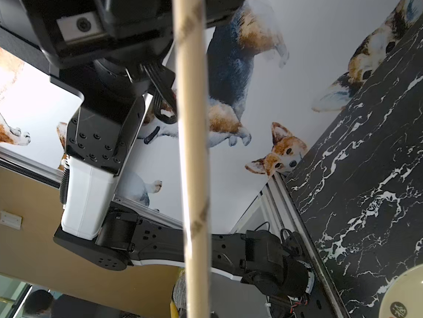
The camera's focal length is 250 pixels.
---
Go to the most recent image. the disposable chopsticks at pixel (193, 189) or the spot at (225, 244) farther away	The spot at (225, 244).
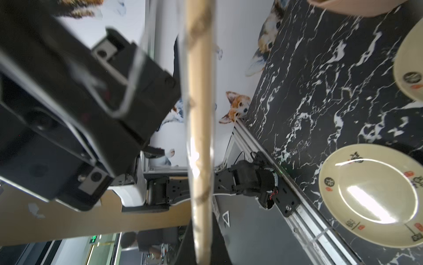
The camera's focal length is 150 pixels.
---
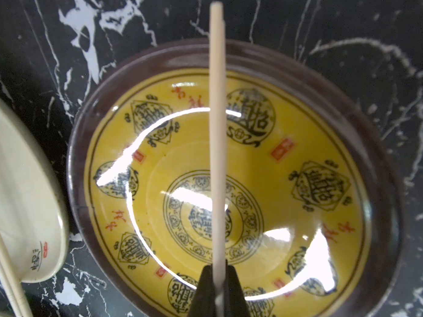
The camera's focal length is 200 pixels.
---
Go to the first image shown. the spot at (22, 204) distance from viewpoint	854mm.
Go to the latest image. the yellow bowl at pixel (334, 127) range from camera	73mm.
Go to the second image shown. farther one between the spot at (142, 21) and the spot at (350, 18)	The spot at (142, 21).
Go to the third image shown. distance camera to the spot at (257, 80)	75mm.
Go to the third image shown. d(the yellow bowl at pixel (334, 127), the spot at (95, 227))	131mm.
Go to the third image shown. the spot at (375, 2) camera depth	64mm.
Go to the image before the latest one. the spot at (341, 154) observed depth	291mm.
